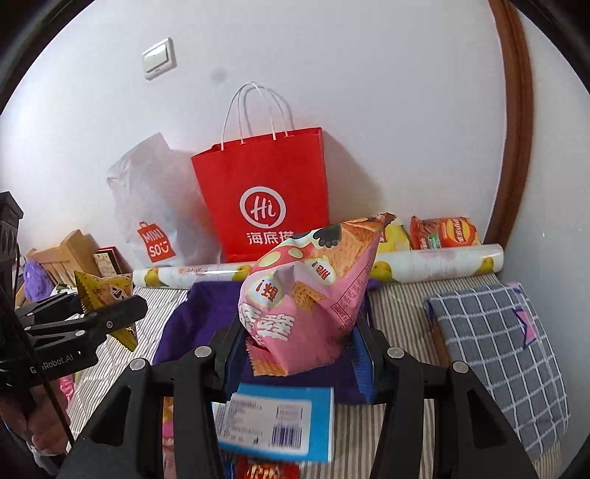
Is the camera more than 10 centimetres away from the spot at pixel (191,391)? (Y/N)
N.
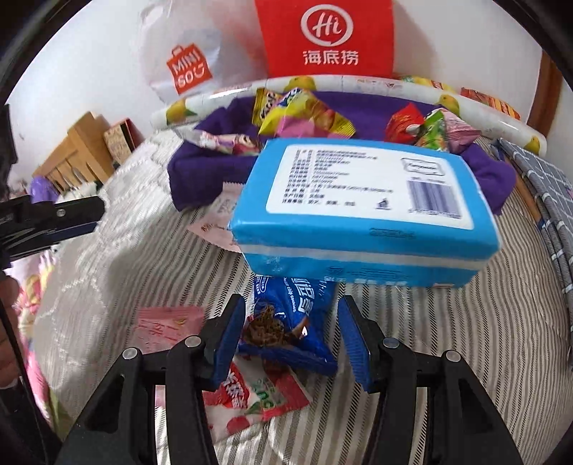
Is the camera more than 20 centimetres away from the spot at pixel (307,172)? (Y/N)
N.
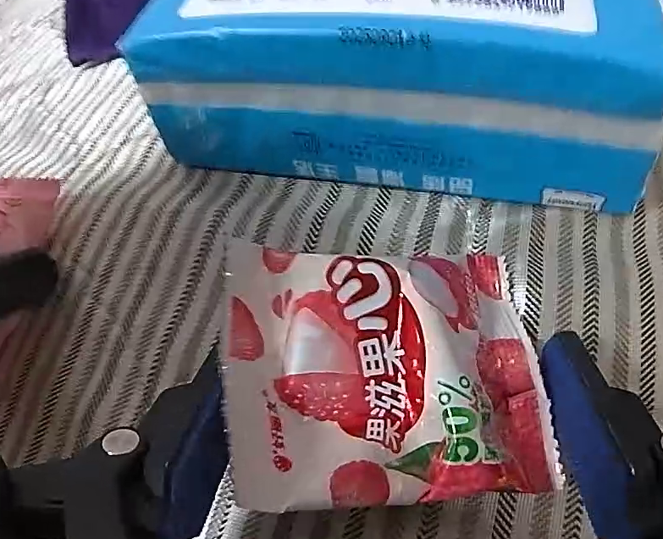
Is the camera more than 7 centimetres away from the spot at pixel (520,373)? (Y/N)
Y.
